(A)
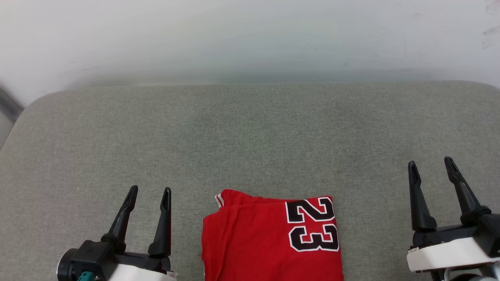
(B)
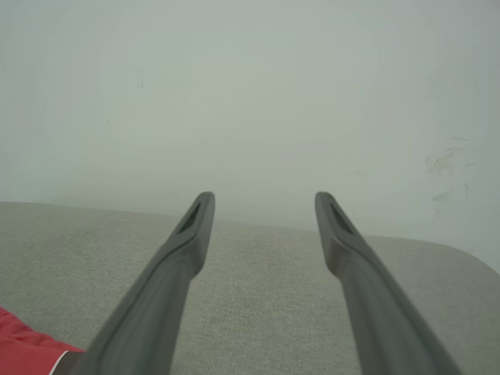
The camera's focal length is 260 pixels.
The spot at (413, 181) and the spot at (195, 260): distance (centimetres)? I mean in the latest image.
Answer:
65.7 cm.
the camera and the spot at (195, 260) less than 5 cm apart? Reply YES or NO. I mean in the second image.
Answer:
NO.
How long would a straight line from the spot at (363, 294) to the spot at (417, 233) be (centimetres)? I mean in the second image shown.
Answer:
70.3 cm.
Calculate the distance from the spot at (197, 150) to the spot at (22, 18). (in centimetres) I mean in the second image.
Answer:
54.8 cm.
